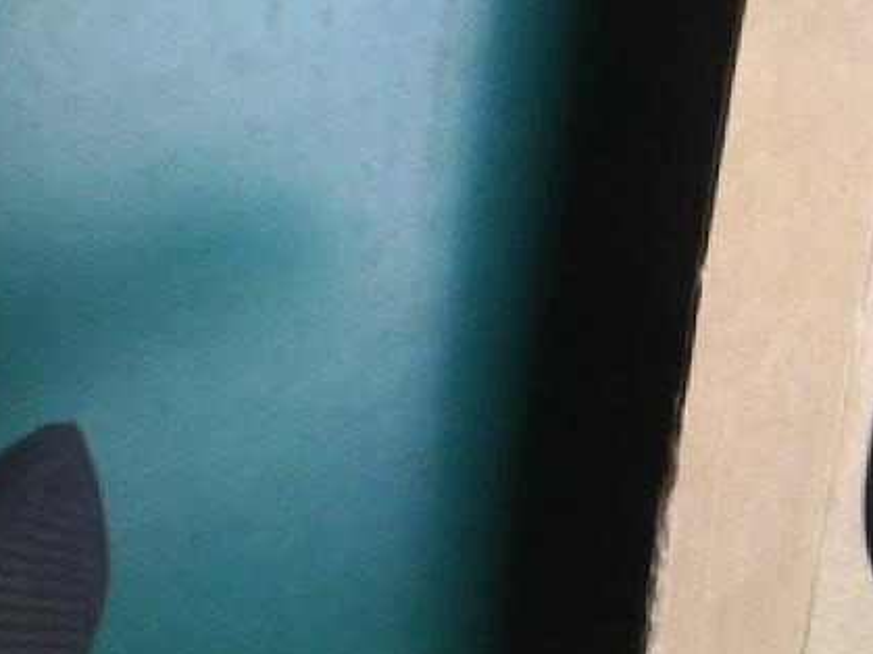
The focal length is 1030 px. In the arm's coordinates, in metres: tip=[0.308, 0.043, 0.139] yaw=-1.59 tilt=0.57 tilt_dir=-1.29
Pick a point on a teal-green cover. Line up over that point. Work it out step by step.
Teal-green cover: at (182, 46)
Spot straight below the gripper: (261, 327)
Error right in the image ≈ -0.008 m
Error up in the image ≈ 0.049 m
Image right, in the arm's axes = (cos(yaw), sin(yaw)) = (cos(-1.59), sin(-1.59)) = (-0.019, -1.000)
Image up, in the arm's axes = (-sin(yaw), cos(yaw)) = (1.000, -0.019)
Move = error right * image right + error up * image up = -0.008 * (-0.019, -1.000) + 0.049 * (1.000, -0.019) = (0.049, 0.007) m
New position = tip + move = (0.308, 0.043) + (0.049, 0.007) = (0.357, 0.050) m
Length of the move = sqrt(0.049^2 + 0.007^2) = 0.049 m
Already lined up (within 0.02 m)? 0.049 >= 0.02, so no
